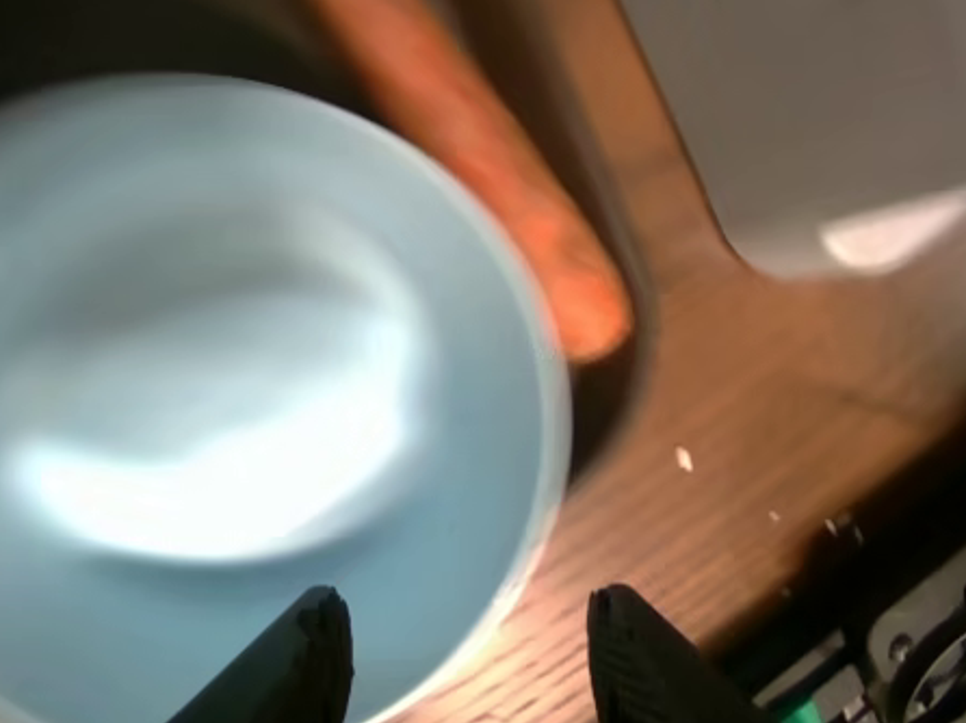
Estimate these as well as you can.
In the gripper's own coordinates, how far up or down is the light-blue bowl near (200,386) from its approach axis? -> 3mm up
Along the viewing direction, how far away is the light-blue bowl near (200,386)? -> Roughly 152mm
does the gripper need to shift right to line up with the light-blue bowl near (200,386) -> No
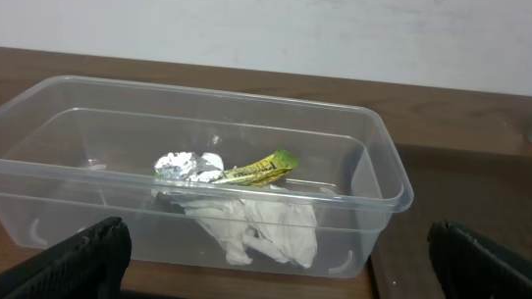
Along the viewing direction, how far away is the brown tray near (513,196)? -> Roughly 368mm
does the gripper need to shift right to line up with the brown tray near (513,196) -> Yes
